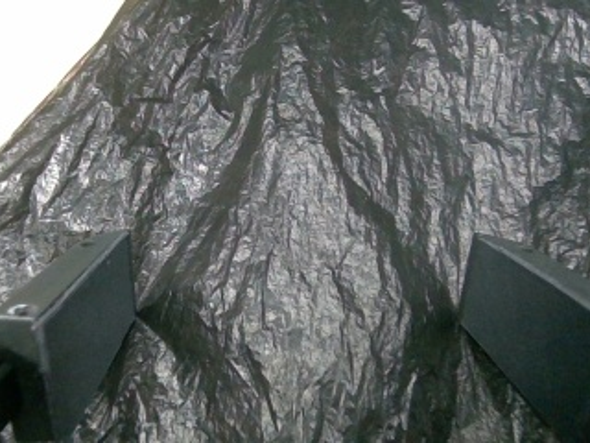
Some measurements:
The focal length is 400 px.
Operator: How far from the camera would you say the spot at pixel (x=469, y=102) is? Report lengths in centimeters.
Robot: approximately 16.8 centimeters
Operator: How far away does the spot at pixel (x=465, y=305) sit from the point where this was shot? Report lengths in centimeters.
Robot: approximately 10.2 centimeters
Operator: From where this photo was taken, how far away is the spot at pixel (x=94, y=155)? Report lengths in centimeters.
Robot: approximately 14.4 centimeters
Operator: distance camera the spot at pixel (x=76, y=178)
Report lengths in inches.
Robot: approximately 5.5 inches
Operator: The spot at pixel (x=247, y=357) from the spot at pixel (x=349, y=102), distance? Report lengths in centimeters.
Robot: approximately 10.7 centimeters
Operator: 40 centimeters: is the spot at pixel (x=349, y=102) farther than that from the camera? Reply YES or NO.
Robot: NO
